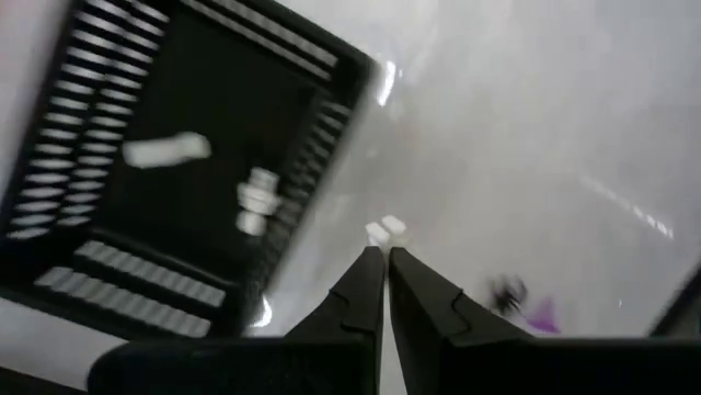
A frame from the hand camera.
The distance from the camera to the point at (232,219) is 7.7 in.
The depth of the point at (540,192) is 8.6 in.
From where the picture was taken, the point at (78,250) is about 6.8 in away.
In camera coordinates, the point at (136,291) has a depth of 6.8 in.
